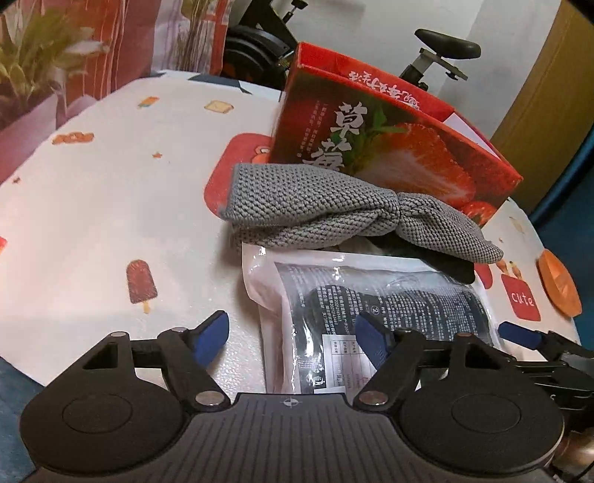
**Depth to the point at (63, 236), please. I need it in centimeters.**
approx. 17.4 cm

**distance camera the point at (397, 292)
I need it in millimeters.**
approx. 200 mm

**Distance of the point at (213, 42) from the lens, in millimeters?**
approx. 606 mm

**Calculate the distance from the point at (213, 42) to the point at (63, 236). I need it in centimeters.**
approx. 72.7 cm

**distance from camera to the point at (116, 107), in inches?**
approx. 12.5 in

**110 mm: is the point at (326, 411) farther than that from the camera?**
nope

